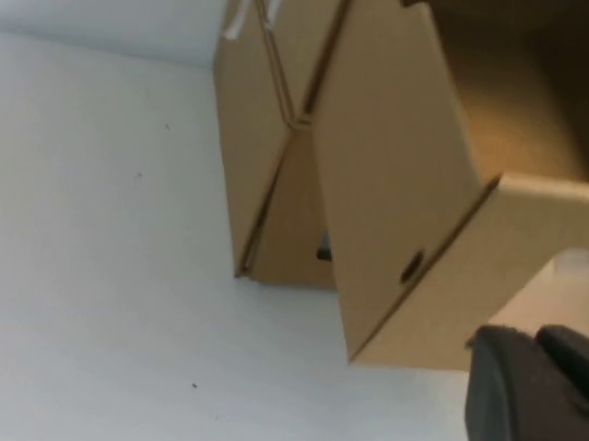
Give the 3D distance separating the spot at pixel x=279, y=331 and the spot at pixel x=279, y=150.
Answer: 0.134 m.
How far does the spot at pixel x=328, y=381 sit from the spot at pixel x=90, y=301?
Answer: 0.172 m.
Tell me the distance from the viewpoint to the spot at pixel x=90, y=301.
Answer: 0.448 m.
I'd like the distance from the camera to the spot at pixel x=279, y=331.
Answer: 0.476 m.
Depth reading at the spot at pixel x=328, y=381?
Answer: 0.455 m.
What distance separates the spot at pixel x=279, y=150 from the camera?
Answer: 0.432 m.
From the camera, how far is the spot at pixel x=270, y=261?
Answer: 0.476 m.
how far away is the spot at pixel x=270, y=261 from the spot at pixel x=412, y=407
Answer: 0.141 m.
